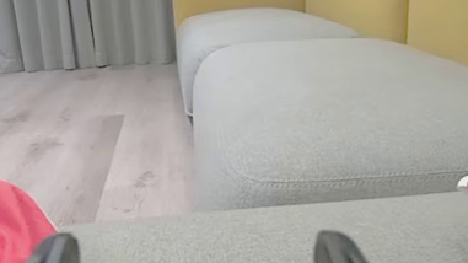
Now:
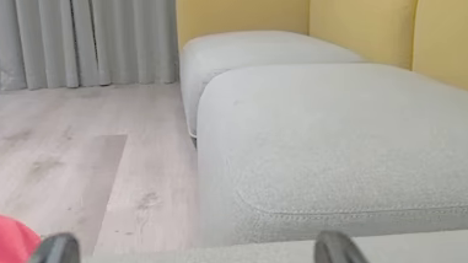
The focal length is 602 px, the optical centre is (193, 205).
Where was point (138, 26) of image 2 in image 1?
[134, 6]
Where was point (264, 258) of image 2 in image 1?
[252, 220]
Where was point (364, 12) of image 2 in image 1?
out of view
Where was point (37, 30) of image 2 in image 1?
[33, 11]
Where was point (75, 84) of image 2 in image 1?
[72, 66]
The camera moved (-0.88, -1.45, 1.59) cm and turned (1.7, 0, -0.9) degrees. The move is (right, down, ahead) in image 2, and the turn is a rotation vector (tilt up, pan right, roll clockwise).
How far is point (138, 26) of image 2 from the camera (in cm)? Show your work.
In image 1: (134, 6)
Lens distortion: small
With the camera's turn undone = (134, 6) rotated by (-1.7, 0, 0.9) degrees = (138, 25)
Parallax in y = 25 − 26 = -1 px, too small to triangulate
Depth by eye ≈ 363.8 cm
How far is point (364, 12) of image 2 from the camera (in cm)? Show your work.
In image 1: out of view, so can't triangulate
Depth by eye ≈ 203.2 cm
